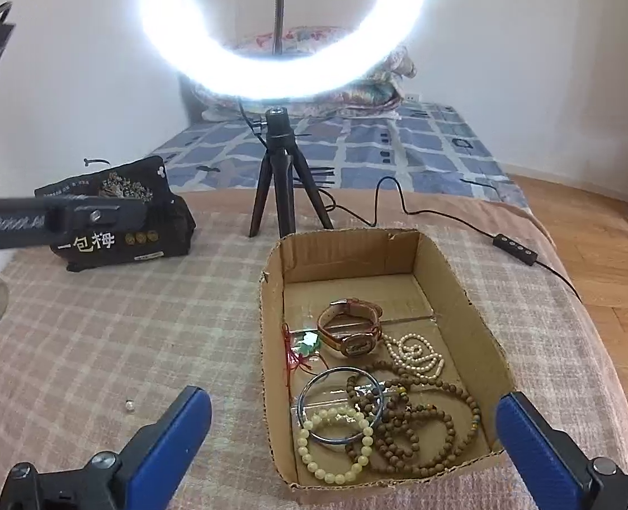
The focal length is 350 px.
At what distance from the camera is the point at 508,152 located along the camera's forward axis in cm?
148.1

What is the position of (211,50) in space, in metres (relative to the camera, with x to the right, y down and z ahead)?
(-0.105, -0.203, 0.286)

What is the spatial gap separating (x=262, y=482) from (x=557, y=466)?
0.224 meters

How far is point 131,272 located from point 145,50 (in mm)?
790

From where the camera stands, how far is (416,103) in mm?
1379

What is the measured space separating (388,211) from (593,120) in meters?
1.591

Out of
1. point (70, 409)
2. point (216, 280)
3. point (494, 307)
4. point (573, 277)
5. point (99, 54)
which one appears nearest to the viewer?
point (70, 409)

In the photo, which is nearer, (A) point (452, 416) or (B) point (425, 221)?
(A) point (452, 416)

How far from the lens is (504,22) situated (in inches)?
43.74

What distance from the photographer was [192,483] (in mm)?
213

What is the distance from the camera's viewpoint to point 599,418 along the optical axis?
0.704 feet

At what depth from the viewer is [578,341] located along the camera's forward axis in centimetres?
29.2

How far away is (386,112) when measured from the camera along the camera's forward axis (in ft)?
3.559

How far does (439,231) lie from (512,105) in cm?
133.4

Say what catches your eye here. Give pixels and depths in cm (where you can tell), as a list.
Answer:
- black tripod (287,180): 37.7 cm
- metal bangle (340,404)
- pale bead bracelet (334,446)
- open cardboard box (466,292)
- white pearl string (418,354)
- red-corded pendant (303,345): 31.8 cm

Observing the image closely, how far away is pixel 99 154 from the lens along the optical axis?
2.436 feet

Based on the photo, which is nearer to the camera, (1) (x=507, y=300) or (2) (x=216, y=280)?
(1) (x=507, y=300)

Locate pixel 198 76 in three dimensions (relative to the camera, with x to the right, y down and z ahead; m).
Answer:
(-0.119, -0.181, 0.301)
